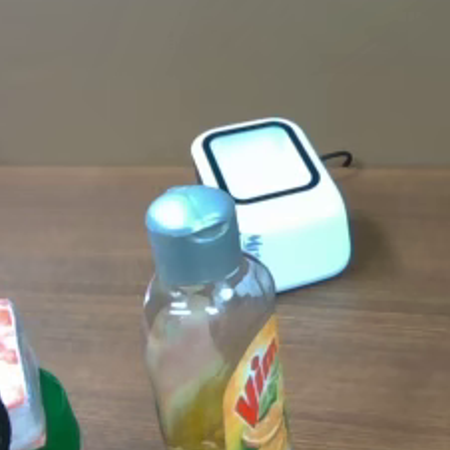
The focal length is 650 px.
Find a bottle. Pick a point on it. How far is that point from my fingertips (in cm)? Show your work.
Where the fingertips would meet: pixel (318, 429), depth ≈ 9.5 cm
Bottle: pixel (214, 355), depth ≈ 22.8 cm
Forward = object depth − fingertip depth = 22.8 − 9.5 = 13.3 cm
Right of the fingertips ≈ -3.7 cm
Down from the fingertips ≈ 2.3 cm
Distance = √(forward² + right² + down²) = √(13.3² + (-3.7)² + 2.3²) = 14.0 cm
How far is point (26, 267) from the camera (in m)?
0.515
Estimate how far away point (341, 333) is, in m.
0.413
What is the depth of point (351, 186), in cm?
60.5
